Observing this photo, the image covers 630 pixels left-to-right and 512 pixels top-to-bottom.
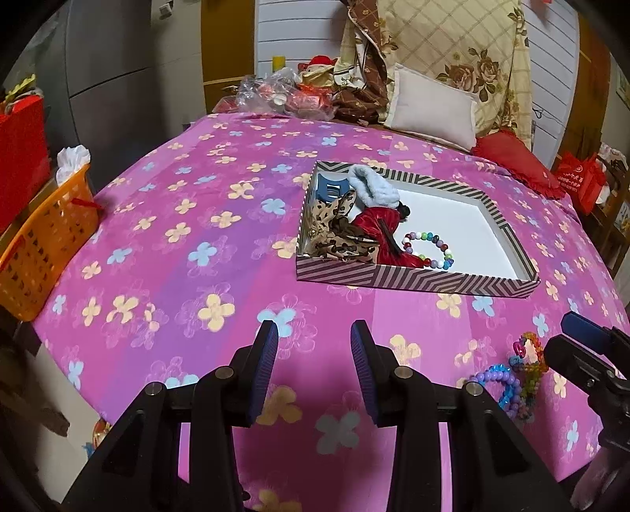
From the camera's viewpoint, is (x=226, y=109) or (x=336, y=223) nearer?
(x=336, y=223)

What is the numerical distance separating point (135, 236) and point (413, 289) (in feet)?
1.283

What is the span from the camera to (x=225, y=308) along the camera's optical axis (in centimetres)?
22.9

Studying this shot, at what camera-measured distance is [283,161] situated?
46.0cm

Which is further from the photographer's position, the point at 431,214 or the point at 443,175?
the point at 443,175

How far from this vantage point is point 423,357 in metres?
0.201

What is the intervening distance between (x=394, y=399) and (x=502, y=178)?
79.5 centimetres

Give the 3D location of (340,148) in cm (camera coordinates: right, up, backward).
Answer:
(5.8, 27.3, -52.3)

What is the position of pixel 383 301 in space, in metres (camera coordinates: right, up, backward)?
(0.071, -0.038, -0.244)

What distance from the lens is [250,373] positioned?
3.07 inches

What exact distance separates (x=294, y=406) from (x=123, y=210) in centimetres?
44.3

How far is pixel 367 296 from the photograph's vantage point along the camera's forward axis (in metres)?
0.248

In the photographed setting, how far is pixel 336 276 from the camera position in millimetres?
243

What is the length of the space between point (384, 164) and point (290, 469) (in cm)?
50.1

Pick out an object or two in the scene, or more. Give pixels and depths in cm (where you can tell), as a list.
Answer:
- dark blue clip (330, 189): 34.2 cm
- red bag (583, 184)
- pink flowered bedspread (176, 220): 32.2 cm

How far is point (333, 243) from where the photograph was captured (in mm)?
230

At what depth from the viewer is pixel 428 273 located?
22.6 centimetres

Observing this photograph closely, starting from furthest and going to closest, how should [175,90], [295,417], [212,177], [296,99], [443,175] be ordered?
1. [175,90]
2. [296,99]
3. [443,175]
4. [212,177]
5. [295,417]
